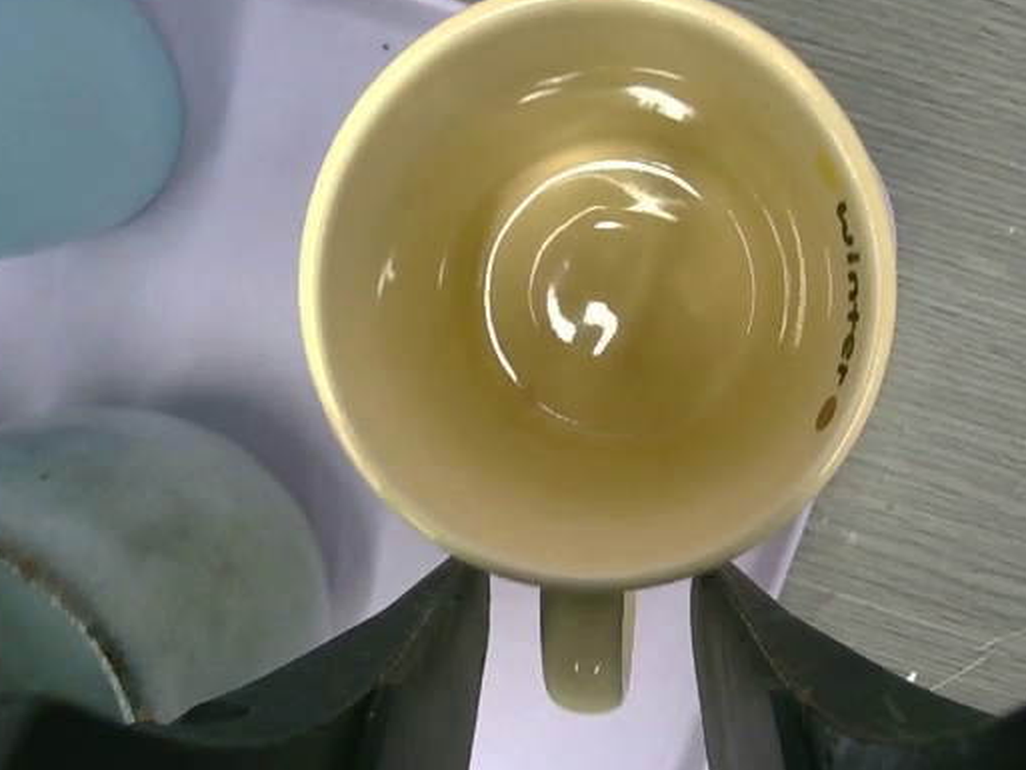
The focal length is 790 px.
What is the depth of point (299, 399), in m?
0.208
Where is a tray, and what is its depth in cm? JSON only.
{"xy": [167, 315], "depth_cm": 20.5}
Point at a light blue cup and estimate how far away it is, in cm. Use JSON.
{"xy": [75, 85], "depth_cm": 15.0}
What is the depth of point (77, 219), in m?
0.166
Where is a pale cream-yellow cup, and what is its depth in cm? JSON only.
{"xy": [599, 257], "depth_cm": 14.8}
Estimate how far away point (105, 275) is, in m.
0.203
